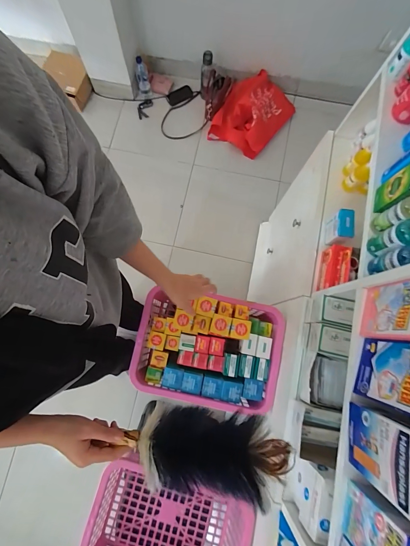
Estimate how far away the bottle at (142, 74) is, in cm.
150.1
